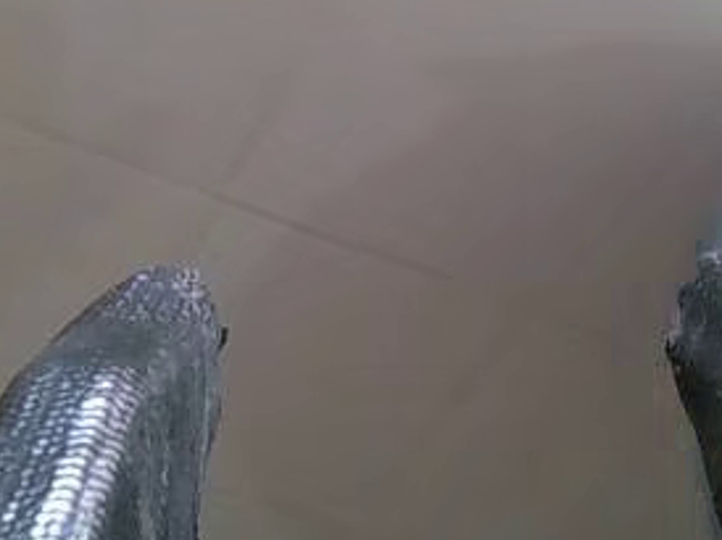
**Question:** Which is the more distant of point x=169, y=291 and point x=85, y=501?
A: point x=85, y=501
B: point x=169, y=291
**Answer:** B

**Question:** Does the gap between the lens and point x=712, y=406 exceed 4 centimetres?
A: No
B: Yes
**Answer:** B

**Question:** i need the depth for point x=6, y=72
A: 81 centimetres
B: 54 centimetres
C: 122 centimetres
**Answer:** B

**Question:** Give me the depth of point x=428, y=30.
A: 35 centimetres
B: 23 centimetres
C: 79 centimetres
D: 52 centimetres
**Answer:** D

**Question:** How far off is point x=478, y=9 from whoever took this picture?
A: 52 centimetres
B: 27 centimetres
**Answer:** A

